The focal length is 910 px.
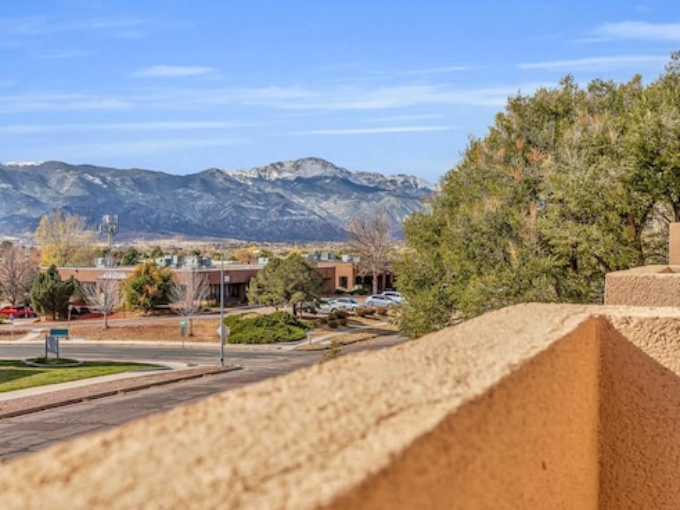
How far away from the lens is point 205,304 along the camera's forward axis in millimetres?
77991

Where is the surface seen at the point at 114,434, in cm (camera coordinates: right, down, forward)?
(-51, 40, 203)

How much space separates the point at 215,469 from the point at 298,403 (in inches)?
19.7

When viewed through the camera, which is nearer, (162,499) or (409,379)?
(162,499)

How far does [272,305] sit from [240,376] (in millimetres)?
35801

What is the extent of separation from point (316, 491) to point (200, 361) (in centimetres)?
4704

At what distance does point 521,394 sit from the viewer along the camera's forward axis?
2.88 m

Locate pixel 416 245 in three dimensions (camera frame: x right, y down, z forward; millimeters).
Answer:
(3069, -362, 36957)

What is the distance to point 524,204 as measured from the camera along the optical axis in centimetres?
2920

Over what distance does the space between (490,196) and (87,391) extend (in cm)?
1655

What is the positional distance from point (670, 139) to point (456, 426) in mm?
25347

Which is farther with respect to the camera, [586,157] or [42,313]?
[42,313]

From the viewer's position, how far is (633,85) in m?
35.2

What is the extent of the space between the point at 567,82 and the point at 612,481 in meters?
32.7

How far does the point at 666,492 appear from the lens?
4742 millimetres

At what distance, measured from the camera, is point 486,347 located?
321cm

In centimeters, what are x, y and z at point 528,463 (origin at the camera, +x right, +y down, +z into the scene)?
(61, 67, 297)

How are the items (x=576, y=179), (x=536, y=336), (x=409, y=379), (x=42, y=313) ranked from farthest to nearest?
(x=42, y=313)
(x=576, y=179)
(x=536, y=336)
(x=409, y=379)

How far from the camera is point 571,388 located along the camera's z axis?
12.5 ft

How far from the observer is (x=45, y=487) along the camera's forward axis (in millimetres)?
1725

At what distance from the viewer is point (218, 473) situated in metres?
1.80

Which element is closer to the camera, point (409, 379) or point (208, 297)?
point (409, 379)

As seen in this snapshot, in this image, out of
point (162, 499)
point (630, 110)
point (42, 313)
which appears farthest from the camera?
point (42, 313)
